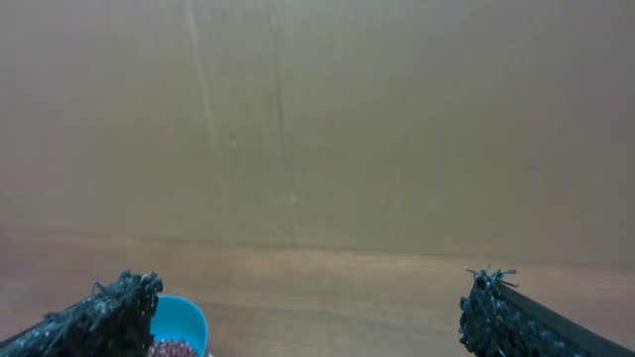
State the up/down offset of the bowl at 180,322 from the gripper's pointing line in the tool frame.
Around 10.4 inches down, I think.
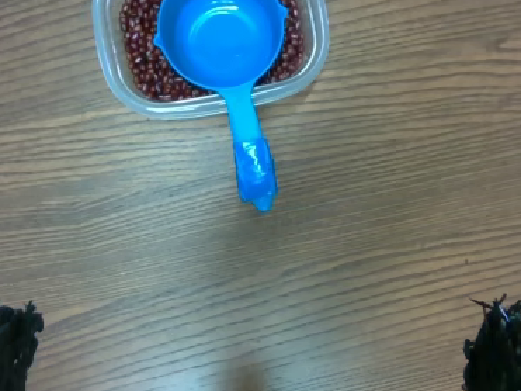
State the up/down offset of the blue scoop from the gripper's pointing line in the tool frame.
Around 1.3 inches up, I think.
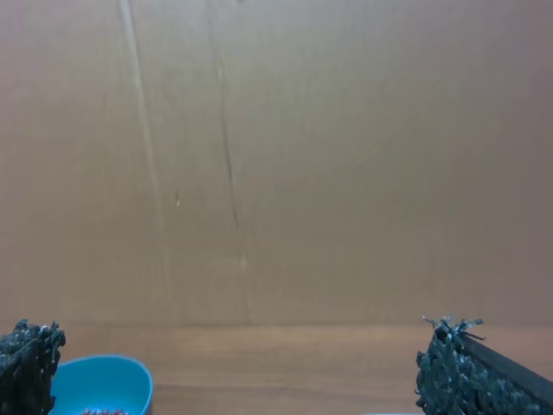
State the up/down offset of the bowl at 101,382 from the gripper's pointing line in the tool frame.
Around 10.8 inches down, I think.
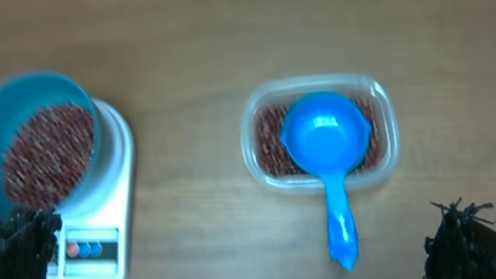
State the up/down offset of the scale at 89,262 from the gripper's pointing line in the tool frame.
Around 11.8 inches down, I think.
